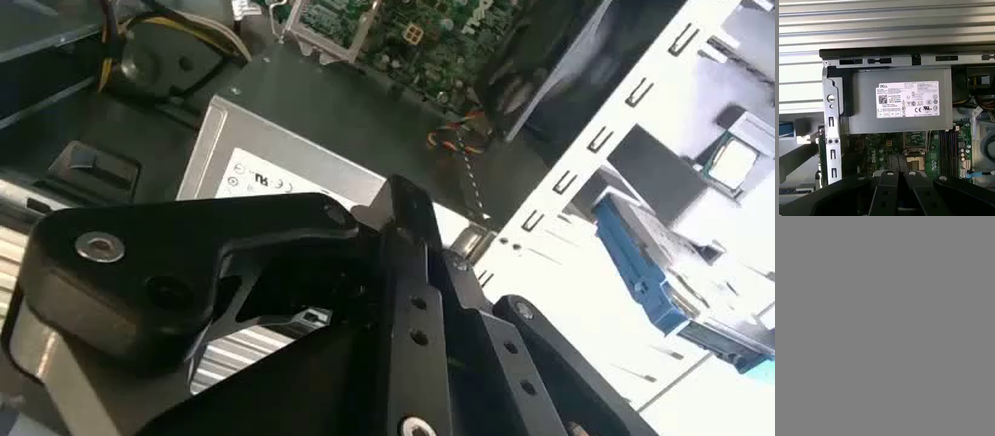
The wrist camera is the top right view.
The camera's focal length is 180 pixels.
What width must the gripper clear to close on the grey power supply at <900, 100>?
Answer: ~7.7 centimetres
Estimate how far from the lens the green motherboard at <876, 146> is.
Answer: ~36.9 centimetres
What is the length of the grey power supply at <900, 100> at its widest or tallest, whichever is longer?
Answer: ~12.2 centimetres
distance from camera to the grey power supply at <900, 100>?
Answer: ~22.3 centimetres
How far apart, point to point, are the square CPU socket at <913, 152> and the green motherboard at <876, 146>?
Answer: ~7.9 centimetres
